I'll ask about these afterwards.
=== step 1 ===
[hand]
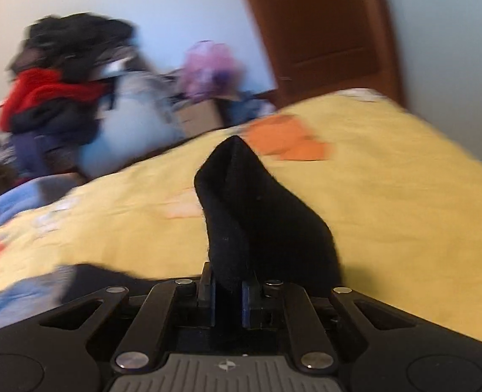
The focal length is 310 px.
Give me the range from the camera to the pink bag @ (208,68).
1.71 m

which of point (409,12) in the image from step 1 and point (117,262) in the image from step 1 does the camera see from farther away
point (409,12) in the image from step 1

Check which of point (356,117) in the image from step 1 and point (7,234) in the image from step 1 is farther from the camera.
point (7,234) in the image from step 1

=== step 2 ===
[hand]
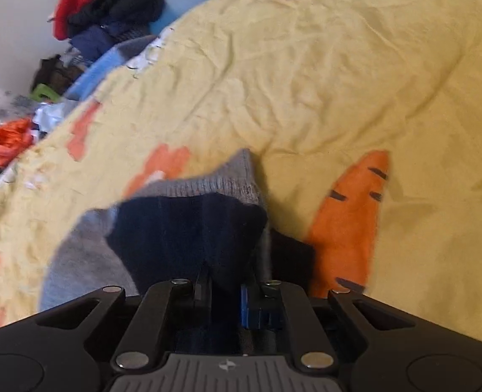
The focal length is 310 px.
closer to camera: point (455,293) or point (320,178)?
point (455,293)

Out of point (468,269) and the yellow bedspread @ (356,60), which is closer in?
point (468,269)

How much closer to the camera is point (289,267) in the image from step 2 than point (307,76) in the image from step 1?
1.88 m

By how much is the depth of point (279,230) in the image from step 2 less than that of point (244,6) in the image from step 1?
1.61 m

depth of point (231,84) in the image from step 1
1.88 m

